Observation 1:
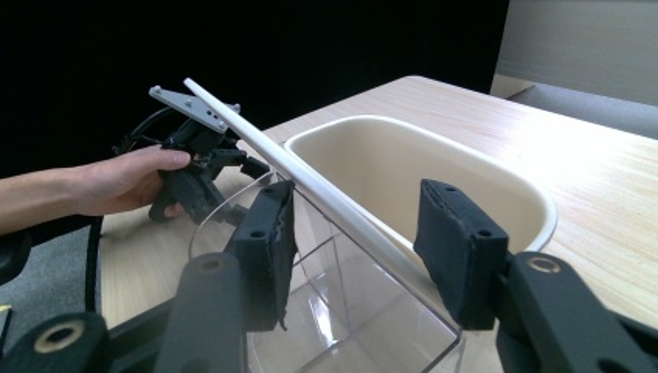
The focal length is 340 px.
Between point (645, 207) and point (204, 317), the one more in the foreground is point (204, 317).
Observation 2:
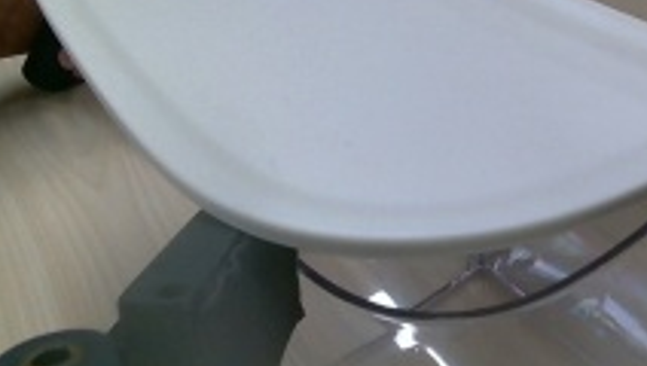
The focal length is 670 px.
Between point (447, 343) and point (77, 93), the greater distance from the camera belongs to point (77, 93).
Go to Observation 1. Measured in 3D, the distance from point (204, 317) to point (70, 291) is 155.3 cm.
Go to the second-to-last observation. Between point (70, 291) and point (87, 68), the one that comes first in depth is point (87, 68).
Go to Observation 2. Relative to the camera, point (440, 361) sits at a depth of 21.5 cm.
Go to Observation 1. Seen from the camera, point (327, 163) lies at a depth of 25.0 cm.
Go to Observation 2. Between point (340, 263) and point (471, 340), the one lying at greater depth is point (340, 263).
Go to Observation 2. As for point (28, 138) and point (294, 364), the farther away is point (28, 138).
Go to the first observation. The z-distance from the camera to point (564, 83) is 158.2 cm.
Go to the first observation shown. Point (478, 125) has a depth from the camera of 49.5 cm.
